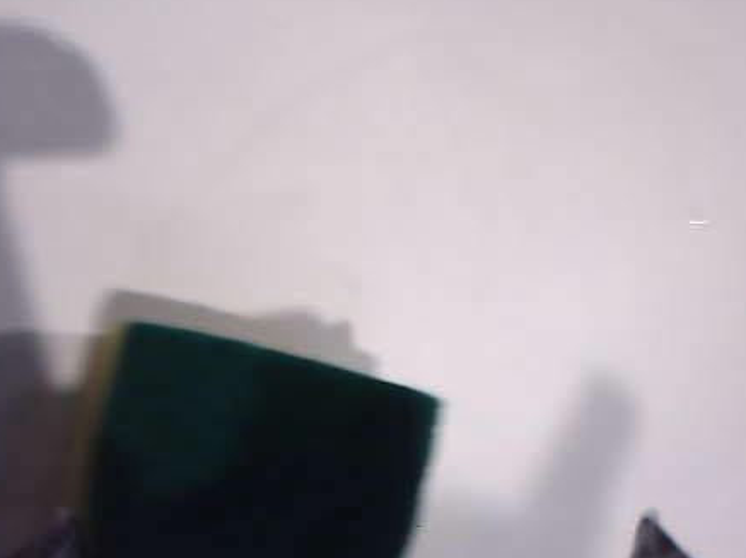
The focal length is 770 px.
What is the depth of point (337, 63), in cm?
21.1
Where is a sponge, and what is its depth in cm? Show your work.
Pixel: (255, 492)
Edges: (89, 476), (406, 545)
Span in the image = sqrt((406 - 89)^2 + (545 - 476)^2) = 324 px
Real span: about 6.4 cm
Distance from the camera = focal length * real span / span in the image = 770 * 6.4 / 324 = 15.2 cm
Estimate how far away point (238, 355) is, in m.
0.147
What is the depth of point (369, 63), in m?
0.218
